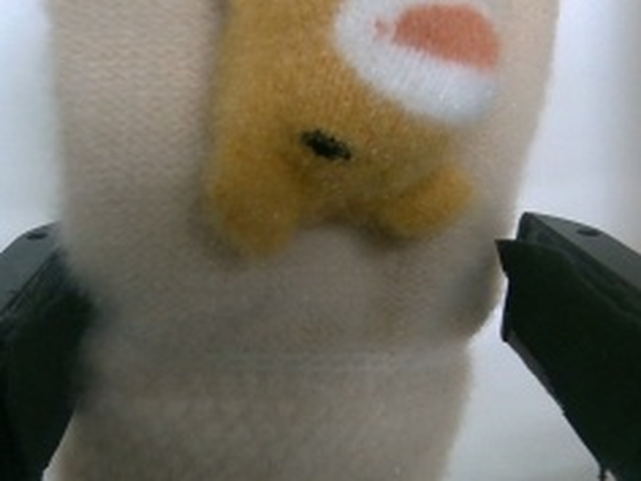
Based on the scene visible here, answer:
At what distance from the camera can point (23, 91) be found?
4.96 inches

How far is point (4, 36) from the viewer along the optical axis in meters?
0.123

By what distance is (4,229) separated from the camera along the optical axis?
0.130 metres

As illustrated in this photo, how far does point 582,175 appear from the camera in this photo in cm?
16.3

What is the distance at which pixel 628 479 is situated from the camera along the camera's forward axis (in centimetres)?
8.0

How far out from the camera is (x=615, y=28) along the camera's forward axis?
0.159 meters
